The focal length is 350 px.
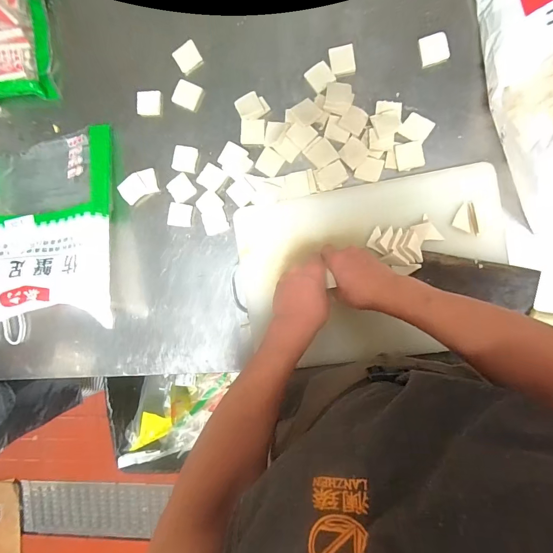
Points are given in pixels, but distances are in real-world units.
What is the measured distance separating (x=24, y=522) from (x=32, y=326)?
1.65 metres

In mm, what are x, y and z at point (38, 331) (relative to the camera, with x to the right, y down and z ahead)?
(-517, 120, 771)

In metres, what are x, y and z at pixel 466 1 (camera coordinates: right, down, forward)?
(0.316, -0.455, 0.588)

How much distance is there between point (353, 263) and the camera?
48.3 cm

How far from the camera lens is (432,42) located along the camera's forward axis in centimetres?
58.7

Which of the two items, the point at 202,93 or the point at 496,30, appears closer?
the point at 496,30

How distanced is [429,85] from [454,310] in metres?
0.42

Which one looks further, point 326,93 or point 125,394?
point 125,394

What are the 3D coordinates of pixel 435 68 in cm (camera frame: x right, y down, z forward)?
(26.5, -34.5, 59.0)

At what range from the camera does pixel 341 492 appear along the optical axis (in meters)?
0.23

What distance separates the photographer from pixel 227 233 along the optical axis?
0.66 m

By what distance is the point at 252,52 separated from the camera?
644 mm

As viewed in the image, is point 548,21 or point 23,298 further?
point 23,298

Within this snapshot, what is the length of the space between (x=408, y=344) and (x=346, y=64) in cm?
48.8

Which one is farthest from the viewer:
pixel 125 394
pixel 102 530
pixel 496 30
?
pixel 102 530

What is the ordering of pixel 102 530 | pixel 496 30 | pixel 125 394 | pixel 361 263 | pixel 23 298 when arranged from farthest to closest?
pixel 102 530 > pixel 125 394 > pixel 23 298 > pixel 496 30 > pixel 361 263

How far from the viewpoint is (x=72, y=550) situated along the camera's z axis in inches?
68.95

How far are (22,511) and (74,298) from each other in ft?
5.93

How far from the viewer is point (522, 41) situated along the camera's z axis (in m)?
0.51

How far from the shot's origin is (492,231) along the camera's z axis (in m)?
0.56

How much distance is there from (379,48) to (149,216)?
0.51 meters

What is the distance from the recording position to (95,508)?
167.1cm

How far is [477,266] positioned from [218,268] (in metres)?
0.44
